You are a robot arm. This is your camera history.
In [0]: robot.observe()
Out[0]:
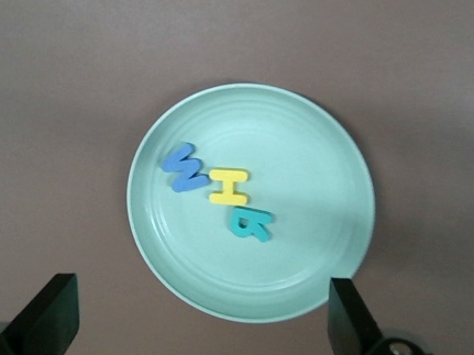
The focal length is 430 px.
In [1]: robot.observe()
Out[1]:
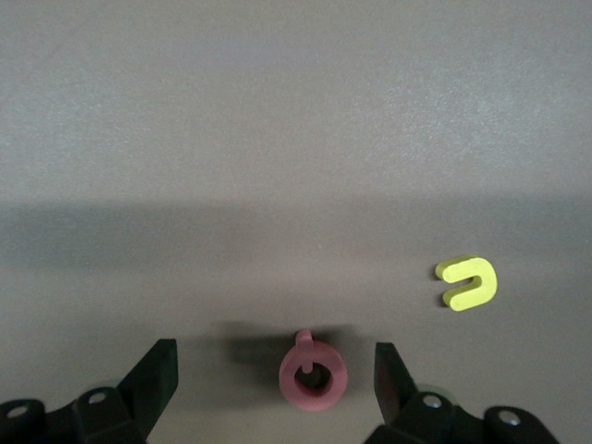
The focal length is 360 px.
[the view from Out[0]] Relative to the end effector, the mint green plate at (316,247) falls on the right.
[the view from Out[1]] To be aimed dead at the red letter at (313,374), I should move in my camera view down.
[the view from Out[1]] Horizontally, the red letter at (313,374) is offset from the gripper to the right.
